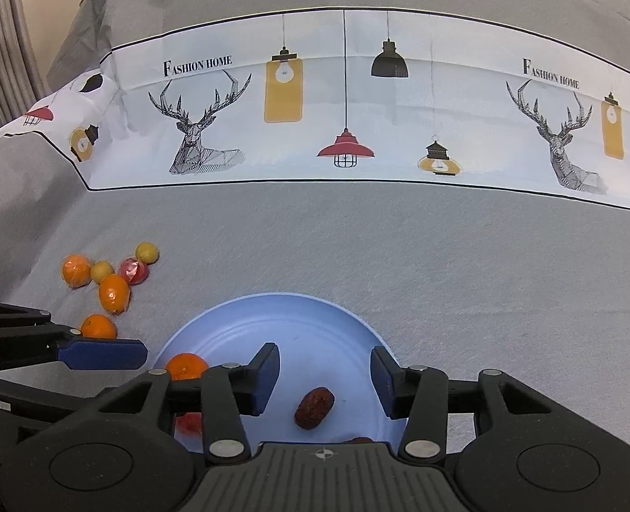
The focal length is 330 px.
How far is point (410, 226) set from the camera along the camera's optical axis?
0.36 meters

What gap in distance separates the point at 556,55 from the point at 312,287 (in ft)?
1.90

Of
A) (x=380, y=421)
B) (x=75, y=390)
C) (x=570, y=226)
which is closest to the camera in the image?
(x=380, y=421)

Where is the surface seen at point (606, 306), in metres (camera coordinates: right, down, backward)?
(0.320, 0.050, -0.258)

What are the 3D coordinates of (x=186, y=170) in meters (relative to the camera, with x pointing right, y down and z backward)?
(-0.201, -0.136, -0.482)

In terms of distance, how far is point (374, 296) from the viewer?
300 millimetres

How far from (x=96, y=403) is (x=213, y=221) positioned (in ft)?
1.15

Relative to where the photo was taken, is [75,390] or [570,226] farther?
[570,226]

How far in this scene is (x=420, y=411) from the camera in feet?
0.23

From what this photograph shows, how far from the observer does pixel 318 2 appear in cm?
42.1

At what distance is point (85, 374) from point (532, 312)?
0.44m

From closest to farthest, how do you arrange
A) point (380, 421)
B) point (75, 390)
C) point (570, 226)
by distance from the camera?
point (380, 421), point (75, 390), point (570, 226)

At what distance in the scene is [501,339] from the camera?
25.3 centimetres

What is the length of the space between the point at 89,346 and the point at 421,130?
0.49m

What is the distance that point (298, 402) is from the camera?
0.23 m

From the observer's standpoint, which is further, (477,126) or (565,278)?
(477,126)

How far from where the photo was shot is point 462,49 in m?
0.42

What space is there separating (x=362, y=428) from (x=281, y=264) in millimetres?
182

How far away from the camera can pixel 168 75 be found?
490 mm

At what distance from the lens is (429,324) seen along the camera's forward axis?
0.896ft

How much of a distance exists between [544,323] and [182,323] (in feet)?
1.13

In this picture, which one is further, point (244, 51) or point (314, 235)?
point (244, 51)

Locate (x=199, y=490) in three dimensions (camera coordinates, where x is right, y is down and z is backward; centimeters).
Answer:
(-2.0, 3.8, -4.3)
